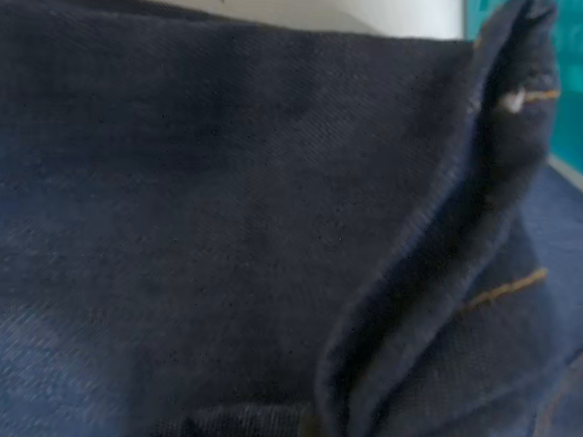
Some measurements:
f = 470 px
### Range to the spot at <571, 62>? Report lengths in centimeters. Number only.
12.0

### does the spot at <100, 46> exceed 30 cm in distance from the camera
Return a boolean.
false

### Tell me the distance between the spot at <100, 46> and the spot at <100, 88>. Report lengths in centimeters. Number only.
1.0

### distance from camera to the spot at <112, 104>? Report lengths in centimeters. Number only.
12.6

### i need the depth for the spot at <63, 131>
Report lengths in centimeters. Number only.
12.5

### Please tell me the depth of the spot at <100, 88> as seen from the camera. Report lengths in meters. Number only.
0.124

